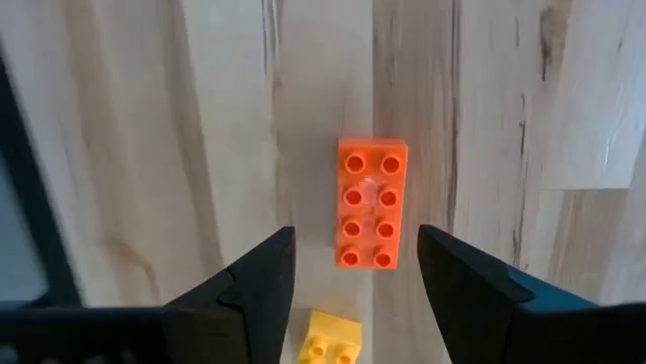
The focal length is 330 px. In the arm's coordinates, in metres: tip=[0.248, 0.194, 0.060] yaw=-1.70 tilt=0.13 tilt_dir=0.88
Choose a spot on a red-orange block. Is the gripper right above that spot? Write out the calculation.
Red-orange block: pixel (372, 202)
Spot straight below the gripper: (362, 195)
Error right in the picture ≈ 0.005 m
Error up in the picture ≈ -0.004 m
Picture right, in the arm's axes = (cos(yaw), sin(yaw)) = (cos(-1.70), sin(-1.70)) = (-0.129, -0.992)
Picture up, in the arm's axes = (-sin(yaw), cos(yaw)) = (0.992, -0.129)
Move = error right × picture right + error up × picture up = 0.005 × (-0.129, -0.992) + (-0.004) × (0.992, -0.129) = (-0.005, -0.004) m
Goal = tip + move = (0.248, 0.194) + (-0.005, -0.004) = (0.243, 0.190) m
Length of the move = √((-0.005)² + (-0.004)²) = 0.006 m
Lined up (within 0.02 m)? 0.006 < 0.02, so yes
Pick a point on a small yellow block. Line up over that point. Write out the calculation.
Small yellow block: pixel (328, 339)
Spot straight below the gripper: (362, 195)
Error right in the picture ≈ -0.017 m
Error up in the picture ≈ -0.090 m
Picture right, in the arm's axes = (cos(yaw), sin(yaw)) = (cos(-1.70), sin(-1.70)) = (-0.129, -0.992)
Picture up, in the arm's axes = (-sin(yaw), cos(yaw)) = (0.992, -0.129)
Move = error right × picture right + error up × picture up = -0.017 × (-0.129, -0.992) + (-0.090) × (0.992, -0.129) = (-0.087, 0.028) m
Goal = tip + move = (0.248, 0.194) + (-0.087, 0.028) = (0.161, 0.222) m
Length of the move = √((-0.087)² + 0.028²) = 0.091 m
Lined up already (within 0.02 m)? 0.091 ≥ 0.02, so no
